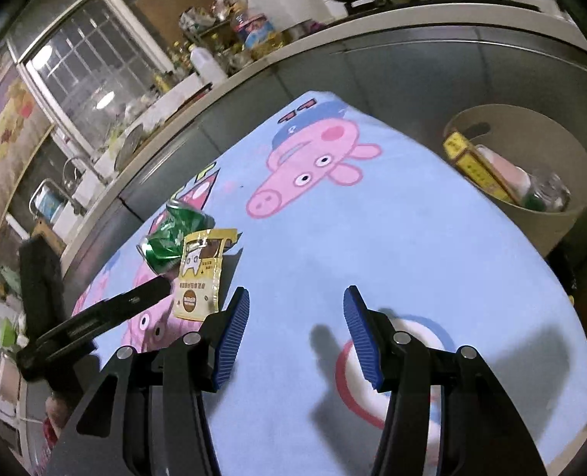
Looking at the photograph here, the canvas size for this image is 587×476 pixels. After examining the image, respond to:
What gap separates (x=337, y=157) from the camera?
0.806 ft

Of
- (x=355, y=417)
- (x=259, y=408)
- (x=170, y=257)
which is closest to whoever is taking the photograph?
(x=355, y=417)

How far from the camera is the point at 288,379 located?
139 mm

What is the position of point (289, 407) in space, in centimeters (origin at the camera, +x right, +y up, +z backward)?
(-0.3, -11.2, -12.7)

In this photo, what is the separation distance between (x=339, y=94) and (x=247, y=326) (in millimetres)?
733

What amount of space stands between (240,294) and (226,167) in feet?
1.080

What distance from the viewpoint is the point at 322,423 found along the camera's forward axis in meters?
0.111

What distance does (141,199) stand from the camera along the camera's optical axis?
2.318 ft

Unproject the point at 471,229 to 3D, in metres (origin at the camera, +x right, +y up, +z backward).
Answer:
(0.120, 0.005, -0.126)

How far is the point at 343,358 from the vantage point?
5.17 inches

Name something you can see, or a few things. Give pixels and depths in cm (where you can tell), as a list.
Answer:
- yellow box (473, 165): 16.3 cm
- can (170, 231): 28.4 cm
- round beige bin (554, 215)

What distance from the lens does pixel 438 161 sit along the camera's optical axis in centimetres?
16.5

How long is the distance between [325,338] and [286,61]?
879 millimetres

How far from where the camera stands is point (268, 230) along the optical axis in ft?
0.759

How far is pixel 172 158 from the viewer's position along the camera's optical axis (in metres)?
0.716

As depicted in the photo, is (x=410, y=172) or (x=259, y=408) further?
(x=410, y=172)

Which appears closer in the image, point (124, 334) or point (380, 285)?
point (380, 285)

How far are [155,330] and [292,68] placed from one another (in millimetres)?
869
